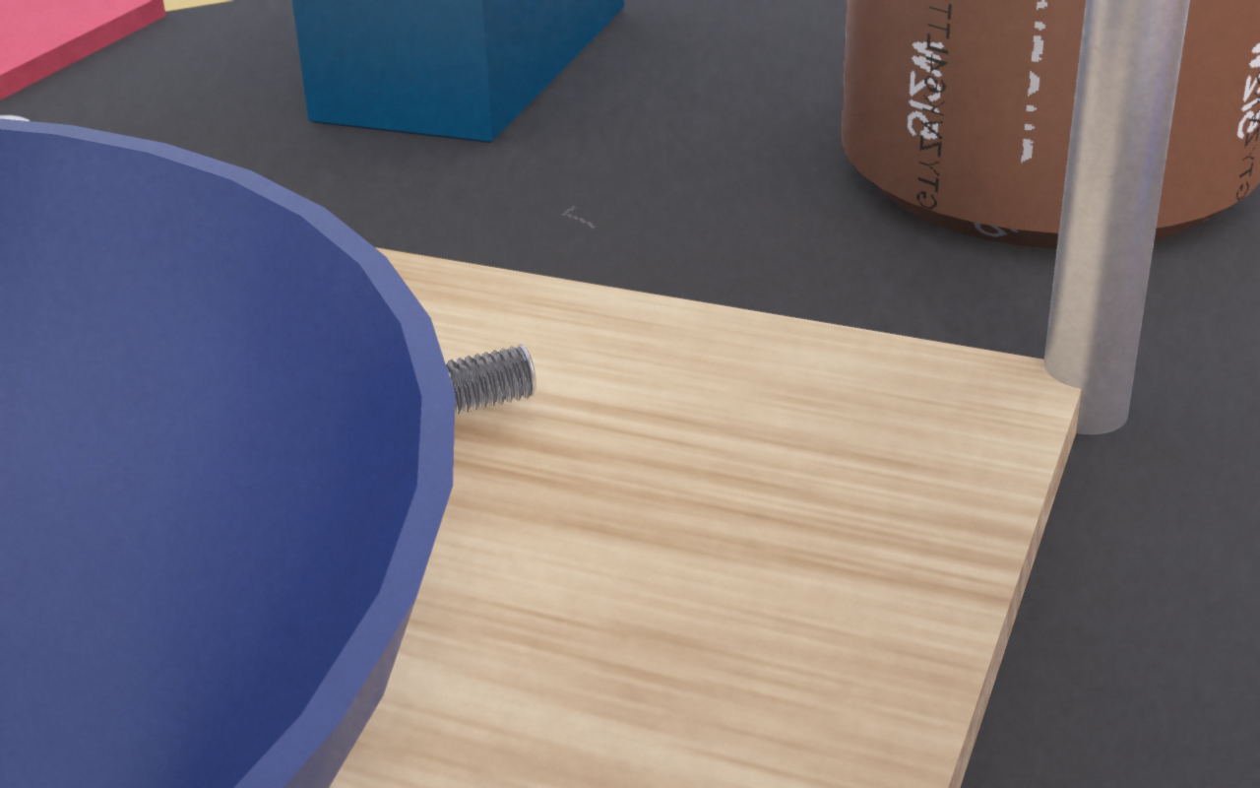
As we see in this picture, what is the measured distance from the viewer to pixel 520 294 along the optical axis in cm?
27.6

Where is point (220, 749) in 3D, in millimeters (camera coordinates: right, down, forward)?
(-40, 35, 168)

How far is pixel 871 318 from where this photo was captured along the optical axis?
11.09 inches

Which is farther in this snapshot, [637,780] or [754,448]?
[754,448]

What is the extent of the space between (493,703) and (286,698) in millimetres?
36

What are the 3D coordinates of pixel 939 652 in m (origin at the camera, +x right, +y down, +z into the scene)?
(0.036, 0.030, 0.199)

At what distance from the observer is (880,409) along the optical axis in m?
0.24

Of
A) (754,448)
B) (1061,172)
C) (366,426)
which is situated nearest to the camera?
(366,426)

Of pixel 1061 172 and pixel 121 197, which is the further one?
pixel 1061 172

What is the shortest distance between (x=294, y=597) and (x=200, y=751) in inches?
0.70

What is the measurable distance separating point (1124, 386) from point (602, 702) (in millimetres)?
99

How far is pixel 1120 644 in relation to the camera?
21.1 cm

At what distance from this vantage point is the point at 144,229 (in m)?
0.21

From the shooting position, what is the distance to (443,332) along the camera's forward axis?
0.874ft

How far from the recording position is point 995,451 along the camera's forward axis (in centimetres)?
23.4

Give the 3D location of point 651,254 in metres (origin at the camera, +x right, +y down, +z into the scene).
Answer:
(0.004, -0.025, 0.303)

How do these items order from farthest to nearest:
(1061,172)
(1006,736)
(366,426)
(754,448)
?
(1061,172), (754,448), (1006,736), (366,426)

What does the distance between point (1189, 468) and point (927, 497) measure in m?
0.04

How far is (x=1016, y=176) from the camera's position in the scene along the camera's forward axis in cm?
28.9

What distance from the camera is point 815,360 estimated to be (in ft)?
0.84

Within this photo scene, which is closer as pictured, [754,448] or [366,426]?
[366,426]

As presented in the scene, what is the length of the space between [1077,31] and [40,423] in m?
0.17

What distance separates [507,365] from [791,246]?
3.24 inches
